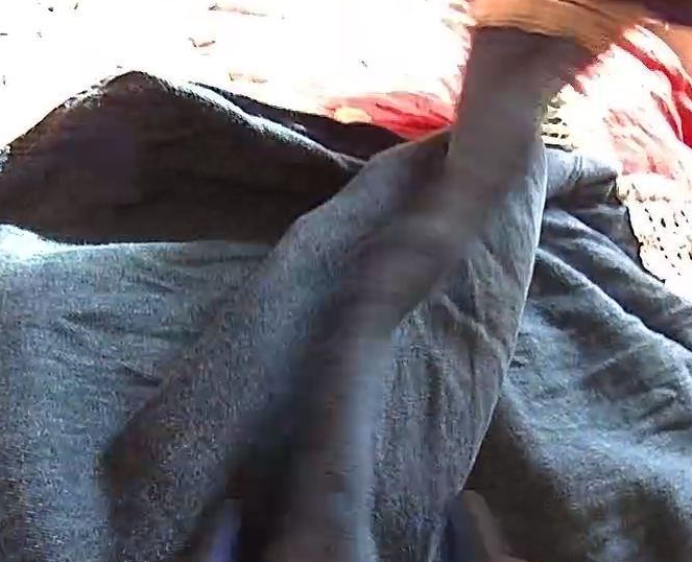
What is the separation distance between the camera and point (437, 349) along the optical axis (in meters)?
0.150

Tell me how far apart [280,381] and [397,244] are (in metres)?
0.044

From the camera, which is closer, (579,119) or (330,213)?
(330,213)

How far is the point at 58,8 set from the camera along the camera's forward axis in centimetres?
24.1

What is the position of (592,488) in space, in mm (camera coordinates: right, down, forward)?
(67, 54, 158)

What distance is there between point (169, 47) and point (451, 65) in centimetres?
16.4

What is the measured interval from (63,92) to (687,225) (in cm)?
28.3

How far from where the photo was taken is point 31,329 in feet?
0.401

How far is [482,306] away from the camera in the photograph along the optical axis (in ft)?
0.532

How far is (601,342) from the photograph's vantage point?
0.649 feet

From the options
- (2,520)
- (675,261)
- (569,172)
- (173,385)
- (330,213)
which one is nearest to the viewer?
(2,520)

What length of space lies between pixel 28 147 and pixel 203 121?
0.046 meters

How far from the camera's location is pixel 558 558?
145 mm

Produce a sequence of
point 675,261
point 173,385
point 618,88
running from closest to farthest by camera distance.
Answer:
point 173,385 → point 675,261 → point 618,88

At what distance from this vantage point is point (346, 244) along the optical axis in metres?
0.147

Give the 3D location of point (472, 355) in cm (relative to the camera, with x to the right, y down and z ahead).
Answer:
(3.0, 1.8, 15.2)

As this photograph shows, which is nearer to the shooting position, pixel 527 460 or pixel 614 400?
pixel 527 460

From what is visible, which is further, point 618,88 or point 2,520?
point 618,88

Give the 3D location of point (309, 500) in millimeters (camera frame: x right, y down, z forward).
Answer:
(-7, 40, 111)

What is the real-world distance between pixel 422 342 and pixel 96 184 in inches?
3.52

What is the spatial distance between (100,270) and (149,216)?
0.022 m

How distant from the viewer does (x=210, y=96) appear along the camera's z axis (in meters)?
0.156

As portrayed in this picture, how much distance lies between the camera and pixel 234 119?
0.520ft
